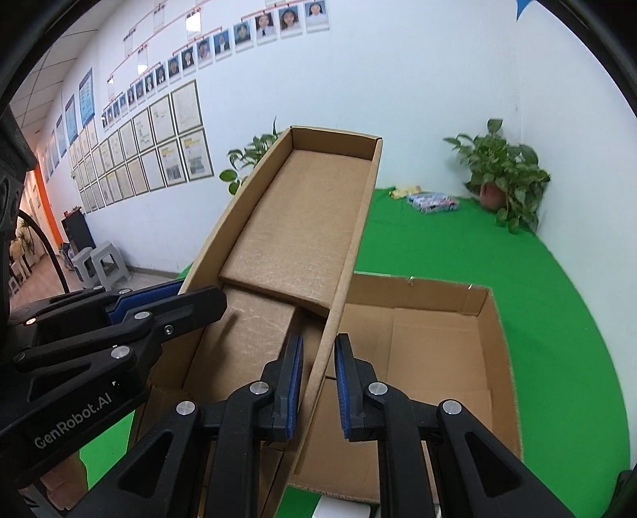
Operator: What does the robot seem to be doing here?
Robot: It seems to be handling an open cardboard box with its grippers.
Operator: Depth to the spot at pixel (253, 309), please. Round it.
Robot: 14cm.
Operator: More than 30cm between the camera and the spot at pixel (299, 327)?
Robot: No.
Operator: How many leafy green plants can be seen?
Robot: Two plants.
Operator: So how far is the small packet @ (433, 202) from the wide open carton @ (489, 342)? Round it.
Robot: 64cm.
Operator: Report the depth value at the wide open carton @ (489, 342). Round it.
Robot: 34cm.
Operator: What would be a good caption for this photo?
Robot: Black robotic grippers reach toward open cardboard boxes on a bright green surface.
